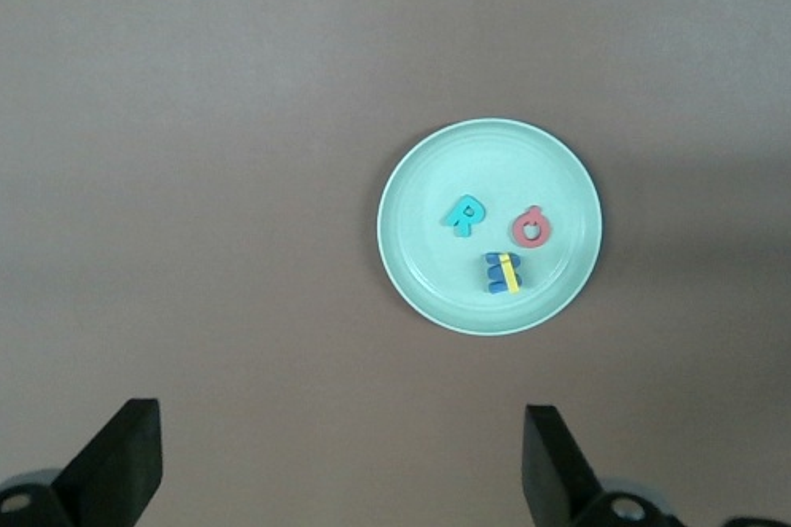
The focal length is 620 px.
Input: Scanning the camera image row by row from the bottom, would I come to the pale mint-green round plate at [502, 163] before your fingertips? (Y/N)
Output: N
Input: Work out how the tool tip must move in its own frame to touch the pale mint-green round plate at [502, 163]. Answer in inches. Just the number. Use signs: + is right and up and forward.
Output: 4.7, 2.5, 16.0
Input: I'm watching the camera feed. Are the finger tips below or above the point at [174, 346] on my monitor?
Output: below
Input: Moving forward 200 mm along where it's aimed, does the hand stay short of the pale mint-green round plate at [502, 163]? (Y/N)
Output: Y
